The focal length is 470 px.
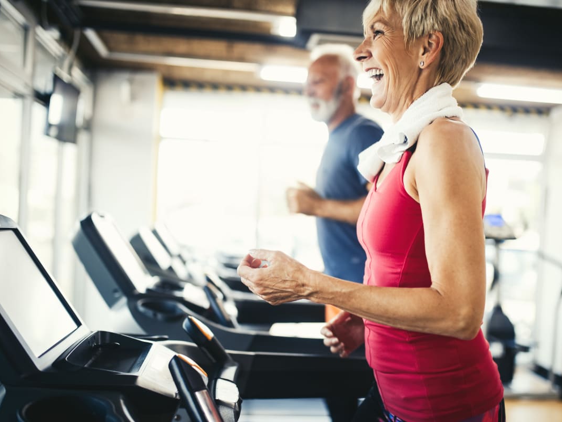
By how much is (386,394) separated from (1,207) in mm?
2889

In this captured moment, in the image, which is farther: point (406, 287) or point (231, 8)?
point (231, 8)

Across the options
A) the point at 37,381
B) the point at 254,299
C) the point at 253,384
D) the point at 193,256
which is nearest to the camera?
the point at 37,381

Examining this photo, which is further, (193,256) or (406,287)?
(193,256)

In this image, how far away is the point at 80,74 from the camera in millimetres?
4919

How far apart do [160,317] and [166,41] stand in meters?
3.27

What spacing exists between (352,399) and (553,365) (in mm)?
3607

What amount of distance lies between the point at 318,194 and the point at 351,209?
0.65 ft

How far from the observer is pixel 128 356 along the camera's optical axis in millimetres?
1117

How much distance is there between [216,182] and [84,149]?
5.28 ft

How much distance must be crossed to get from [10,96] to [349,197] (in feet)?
8.18

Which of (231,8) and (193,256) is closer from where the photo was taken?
(231,8)

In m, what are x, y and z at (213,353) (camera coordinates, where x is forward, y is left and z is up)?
(1.26, 0.18, -0.38)

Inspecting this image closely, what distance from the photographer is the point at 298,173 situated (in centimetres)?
612

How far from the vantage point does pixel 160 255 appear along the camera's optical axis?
3145mm

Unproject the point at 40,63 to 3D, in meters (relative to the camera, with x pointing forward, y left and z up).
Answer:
(3.69, 1.88, 1.16)

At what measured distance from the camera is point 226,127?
5887 millimetres

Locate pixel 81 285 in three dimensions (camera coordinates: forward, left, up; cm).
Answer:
(515, 218, -81)

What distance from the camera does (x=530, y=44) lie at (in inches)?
129

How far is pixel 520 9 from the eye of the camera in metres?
3.22

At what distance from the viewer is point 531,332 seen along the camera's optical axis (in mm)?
5854

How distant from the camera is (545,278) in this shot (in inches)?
216

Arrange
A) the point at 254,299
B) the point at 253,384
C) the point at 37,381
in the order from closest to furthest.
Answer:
the point at 37,381 → the point at 253,384 → the point at 254,299
